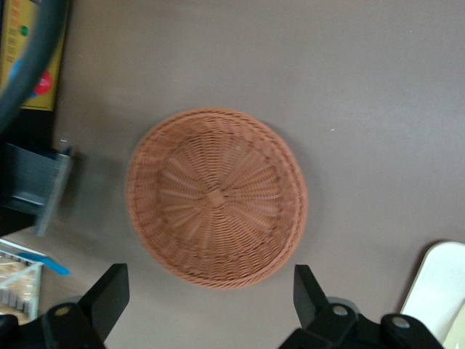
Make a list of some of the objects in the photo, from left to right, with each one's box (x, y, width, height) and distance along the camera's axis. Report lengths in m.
1. white wire basket: [0, 239, 43, 85]; 0.597 m
2. blue plastic handle: [17, 252, 53, 24]; 0.591 m
3. brown wicker basket: [126, 108, 181, 181]; 0.476 m
4. white plastic board: [401, 242, 64, 100]; 0.444 m

